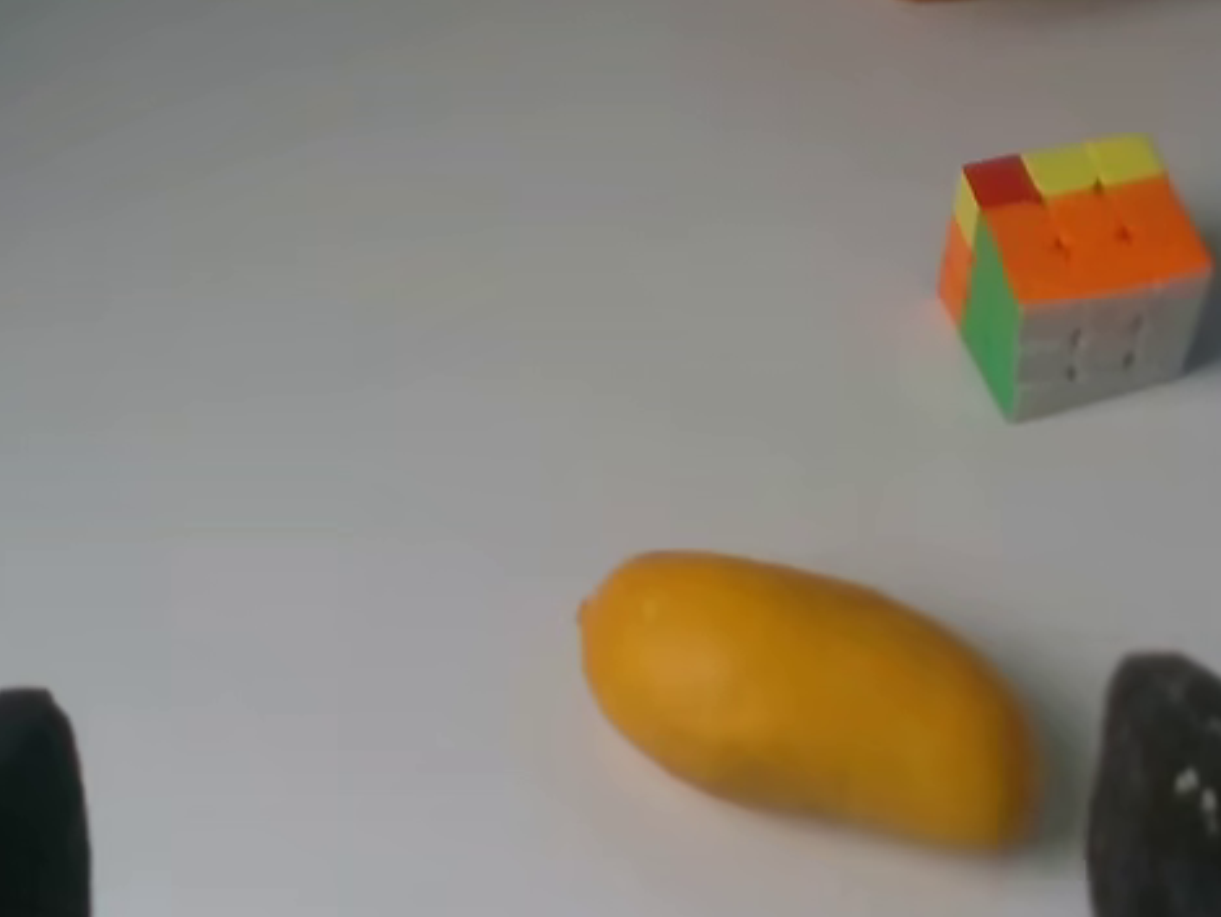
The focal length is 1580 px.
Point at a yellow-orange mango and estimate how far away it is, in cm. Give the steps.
Position in the image: (804, 697)
Endpoints: (580, 643), (1038, 748)
Size in the image = √((1038 − 580)² + (748 − 643)²) = 470 px
Actual size ≈ 11.4 cm
Depth = focal length × actual size / size in the image = 1580 × 11.4 / 470 = 38.3 cm
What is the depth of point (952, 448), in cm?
47.1
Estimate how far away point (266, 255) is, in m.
0.542
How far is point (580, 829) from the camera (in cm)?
41.3
